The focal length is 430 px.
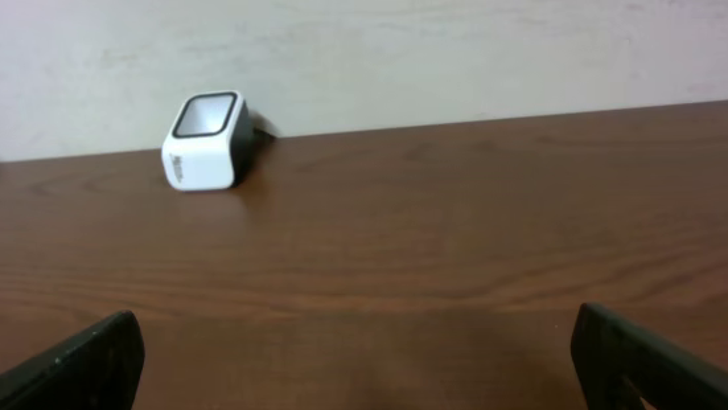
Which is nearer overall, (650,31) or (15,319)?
(15,319)

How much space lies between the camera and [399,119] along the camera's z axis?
593mm

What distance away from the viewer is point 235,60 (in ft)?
1.85

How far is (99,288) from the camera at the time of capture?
381mm

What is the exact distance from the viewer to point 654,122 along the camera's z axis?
519 millimetres

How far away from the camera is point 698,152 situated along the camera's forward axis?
17.75 inches

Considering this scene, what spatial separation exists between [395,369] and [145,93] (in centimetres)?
53.5

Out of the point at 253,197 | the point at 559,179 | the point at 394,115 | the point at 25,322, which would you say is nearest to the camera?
the point at 25,322

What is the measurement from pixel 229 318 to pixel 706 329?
32.5 centimetres

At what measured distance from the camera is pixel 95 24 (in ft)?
1.81

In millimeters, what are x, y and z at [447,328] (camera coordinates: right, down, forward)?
(57, 85, 301)

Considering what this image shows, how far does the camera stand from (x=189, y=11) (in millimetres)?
535

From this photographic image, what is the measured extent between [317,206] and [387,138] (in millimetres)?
172

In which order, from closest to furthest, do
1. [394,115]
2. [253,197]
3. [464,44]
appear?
[253,197] → [464,44] → [394,115]

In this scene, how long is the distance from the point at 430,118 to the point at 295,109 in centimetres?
18.8

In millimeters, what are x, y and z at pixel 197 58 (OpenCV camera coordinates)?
(-227, -199, 568)

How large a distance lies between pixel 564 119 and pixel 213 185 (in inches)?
17.63

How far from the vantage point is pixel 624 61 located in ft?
1.74

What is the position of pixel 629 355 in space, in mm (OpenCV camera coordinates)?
(48, 27, 79)

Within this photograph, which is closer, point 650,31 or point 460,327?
point 460,327

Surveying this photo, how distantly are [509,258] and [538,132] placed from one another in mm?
244

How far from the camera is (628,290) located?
0.31 metres

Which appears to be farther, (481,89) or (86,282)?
(481,89)
